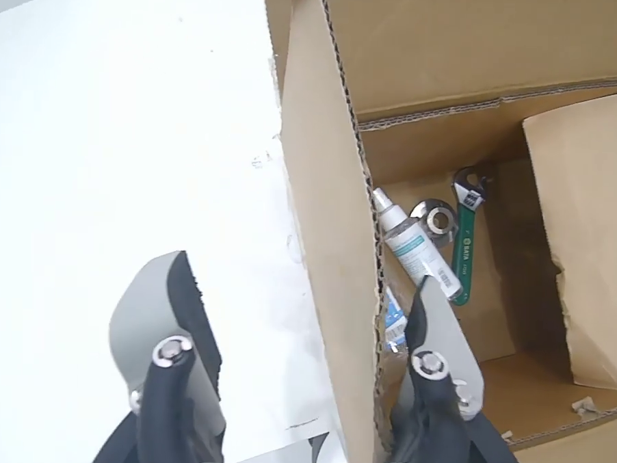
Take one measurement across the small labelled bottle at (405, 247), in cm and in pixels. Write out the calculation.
Physical span ≈ 3.7 cm
Endpoints: (395, 255), (426, 234)
Span in pixels = √((426 − 395)² + (255 − 234)²) = 37 px
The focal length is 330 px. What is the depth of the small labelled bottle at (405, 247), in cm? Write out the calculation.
Depth = focal length × physical span ÷ span in pixels = 330 × 3.7 ÷ 37 = 33.0 cm
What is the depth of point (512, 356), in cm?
33.9
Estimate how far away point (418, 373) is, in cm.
9.1
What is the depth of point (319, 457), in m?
0.34
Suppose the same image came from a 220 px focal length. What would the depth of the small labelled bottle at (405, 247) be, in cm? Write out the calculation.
Depth = focal length × physical span ÷ span in pixels = 220 × 3.7 ÷ 37 = 22.0 cm
